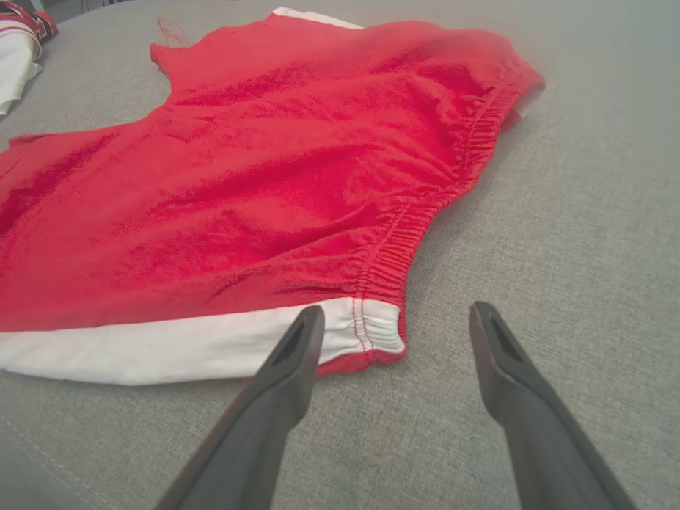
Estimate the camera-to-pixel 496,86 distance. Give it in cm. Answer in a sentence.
The z-distance from the camera to pixel 496,86 is 20.2 cm.
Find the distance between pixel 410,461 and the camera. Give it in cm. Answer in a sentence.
The distance between the lens and pixel 410,461 is 12.8 cm.
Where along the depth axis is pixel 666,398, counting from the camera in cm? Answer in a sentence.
In this image, the depth of pixel 666,398 is roughly 11.9 cm.
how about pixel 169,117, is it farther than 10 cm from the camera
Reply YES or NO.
YES
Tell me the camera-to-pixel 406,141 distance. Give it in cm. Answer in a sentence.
From where the picture was taken, pixel 406,141 is about 20.1 cm away.
